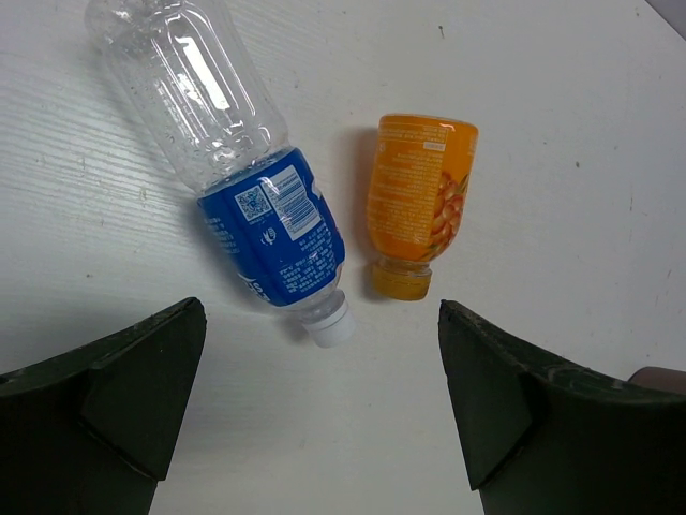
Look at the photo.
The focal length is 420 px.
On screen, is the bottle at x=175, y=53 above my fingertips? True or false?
true

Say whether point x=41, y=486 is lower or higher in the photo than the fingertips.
lower

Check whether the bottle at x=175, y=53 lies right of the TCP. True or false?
false

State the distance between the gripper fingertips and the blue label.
about 73 mm

